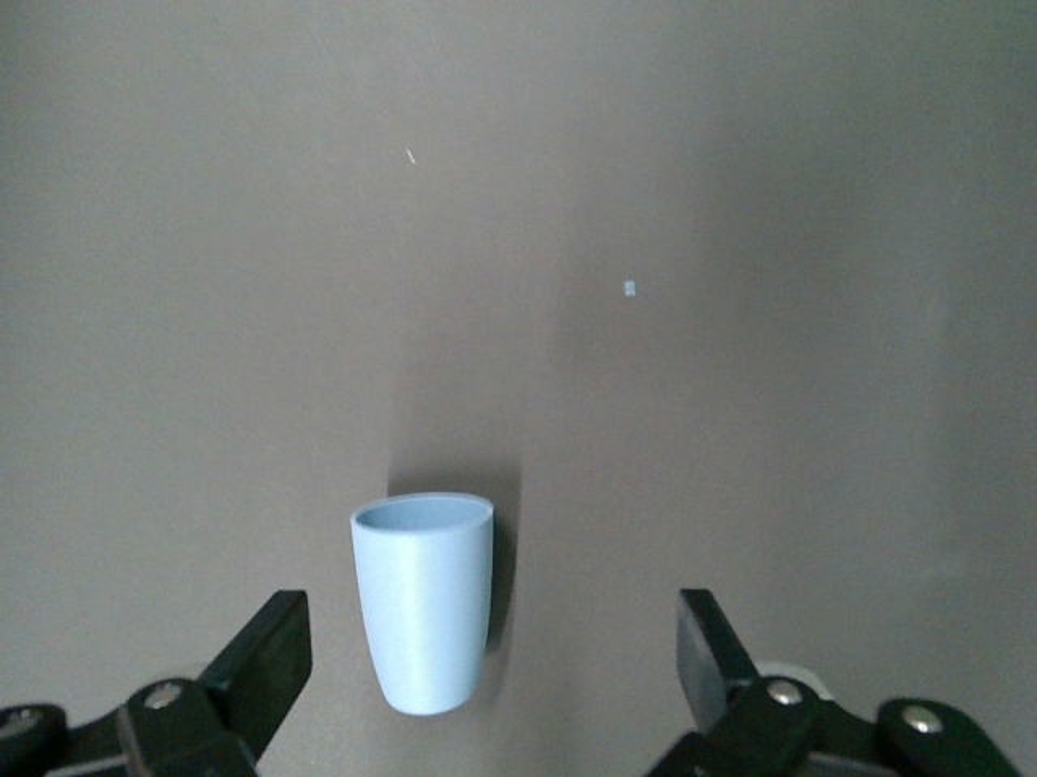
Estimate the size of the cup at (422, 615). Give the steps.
Actual size: about 12.3 cm
Opposite edges: (422, 494), (422, 714)
Apparent size = 714 - 494 = 220 px
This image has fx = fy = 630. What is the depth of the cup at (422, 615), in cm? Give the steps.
Distance = focal length * actual size / apparent size = 630 * 12.3 / 220 = 35.2 cm
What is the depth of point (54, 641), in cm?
38.2
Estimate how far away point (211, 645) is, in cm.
38.3
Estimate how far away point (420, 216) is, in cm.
38.8
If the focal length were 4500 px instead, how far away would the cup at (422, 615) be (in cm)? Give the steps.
Distance = focal length * actual size / apparent size = 4500 * 12.3 / 220 = 251.6 cm
